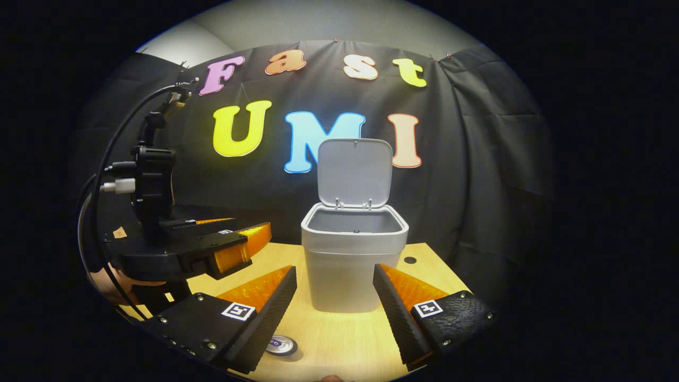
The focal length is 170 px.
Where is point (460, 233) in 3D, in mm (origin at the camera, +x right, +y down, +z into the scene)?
(695, 242, 727)

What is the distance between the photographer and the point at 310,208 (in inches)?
27.70

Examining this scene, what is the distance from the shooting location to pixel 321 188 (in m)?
0.43

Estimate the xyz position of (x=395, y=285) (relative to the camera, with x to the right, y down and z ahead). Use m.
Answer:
(0.045, 0.075, 0.102)

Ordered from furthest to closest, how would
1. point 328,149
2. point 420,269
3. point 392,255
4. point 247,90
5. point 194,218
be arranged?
point 194,218
point 247,90
point 420,269
point 328,149
point 392,255

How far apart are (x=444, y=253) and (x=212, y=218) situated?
4.146ft

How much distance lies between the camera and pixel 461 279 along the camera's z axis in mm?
639

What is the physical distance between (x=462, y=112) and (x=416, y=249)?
892 millimetres

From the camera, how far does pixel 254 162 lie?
0.64 m

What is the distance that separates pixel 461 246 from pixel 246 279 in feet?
3.32

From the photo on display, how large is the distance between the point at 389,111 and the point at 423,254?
738mm

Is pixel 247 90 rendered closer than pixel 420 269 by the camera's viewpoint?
No

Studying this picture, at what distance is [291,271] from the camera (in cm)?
13.2

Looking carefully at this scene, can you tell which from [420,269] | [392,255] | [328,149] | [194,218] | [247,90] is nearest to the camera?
[392,255]

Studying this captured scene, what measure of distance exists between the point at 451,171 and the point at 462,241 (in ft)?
1.43

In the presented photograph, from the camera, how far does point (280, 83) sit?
0.59 metres

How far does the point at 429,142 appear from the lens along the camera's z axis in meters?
0.70

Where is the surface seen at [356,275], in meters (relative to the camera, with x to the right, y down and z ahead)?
(0.039, 0.167, 0.276)

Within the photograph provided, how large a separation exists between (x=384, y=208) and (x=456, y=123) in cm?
76.0

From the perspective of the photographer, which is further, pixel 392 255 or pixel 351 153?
pixel 351 153

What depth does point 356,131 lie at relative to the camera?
0.66 metres

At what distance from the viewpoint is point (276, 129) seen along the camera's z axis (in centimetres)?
63.0

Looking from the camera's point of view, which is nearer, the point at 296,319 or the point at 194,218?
the point at 296,319
